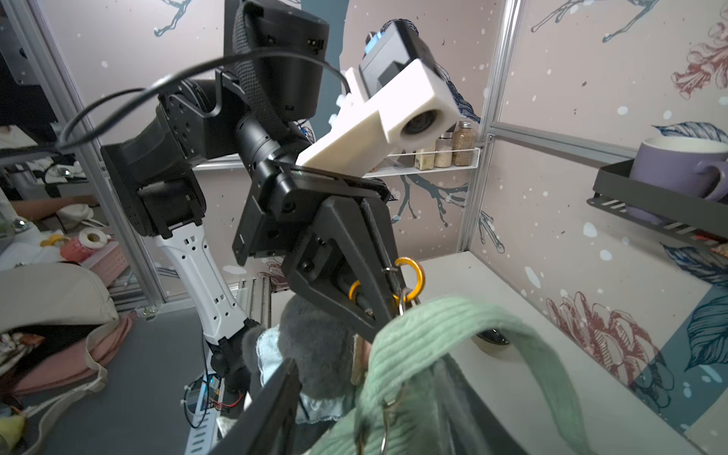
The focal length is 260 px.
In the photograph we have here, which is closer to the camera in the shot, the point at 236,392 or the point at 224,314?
the point at 224,314

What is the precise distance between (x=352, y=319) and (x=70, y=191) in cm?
91.8

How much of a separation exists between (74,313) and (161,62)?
552 millimetres

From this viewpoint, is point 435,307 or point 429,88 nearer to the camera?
point 435,307

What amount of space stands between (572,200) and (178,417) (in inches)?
38.32

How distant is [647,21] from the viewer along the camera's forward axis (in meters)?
0.472

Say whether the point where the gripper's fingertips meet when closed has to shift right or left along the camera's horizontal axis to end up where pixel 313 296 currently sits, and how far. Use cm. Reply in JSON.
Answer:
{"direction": "left", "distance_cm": 3.3}

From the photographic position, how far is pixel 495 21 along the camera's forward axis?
703 mm

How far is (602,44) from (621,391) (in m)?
0.679

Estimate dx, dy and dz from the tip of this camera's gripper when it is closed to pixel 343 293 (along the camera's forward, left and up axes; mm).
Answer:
(79, 15, 7)

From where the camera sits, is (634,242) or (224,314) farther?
(634,242)

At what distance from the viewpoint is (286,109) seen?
0.188 m

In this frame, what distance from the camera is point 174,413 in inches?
19.23

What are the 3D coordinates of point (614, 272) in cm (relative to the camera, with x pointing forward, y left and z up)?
(58.1, -56.8, -10.1)

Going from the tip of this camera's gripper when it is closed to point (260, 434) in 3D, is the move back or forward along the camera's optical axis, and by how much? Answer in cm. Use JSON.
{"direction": "back", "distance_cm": 3.0}

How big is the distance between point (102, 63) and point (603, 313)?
47.34 inches

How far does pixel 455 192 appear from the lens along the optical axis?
0.912 metres

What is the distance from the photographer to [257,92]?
18.0 centimetres

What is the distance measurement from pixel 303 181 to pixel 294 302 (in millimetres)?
85

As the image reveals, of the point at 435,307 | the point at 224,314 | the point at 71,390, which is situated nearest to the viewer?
the point at 435,307

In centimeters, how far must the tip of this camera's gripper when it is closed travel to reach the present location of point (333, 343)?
7.7

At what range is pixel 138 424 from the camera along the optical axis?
1.545 ft

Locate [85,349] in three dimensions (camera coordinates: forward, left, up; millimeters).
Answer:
(539, 591, -246)

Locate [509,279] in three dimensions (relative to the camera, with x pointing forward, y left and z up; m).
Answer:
(0.845, -0.479, -0.168)

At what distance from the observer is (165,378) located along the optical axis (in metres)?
0.542

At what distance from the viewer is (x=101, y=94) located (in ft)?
1.724

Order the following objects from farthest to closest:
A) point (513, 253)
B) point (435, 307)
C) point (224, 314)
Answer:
1. point (513, 253)
2. point (224, 314)
3. point (435, 307)
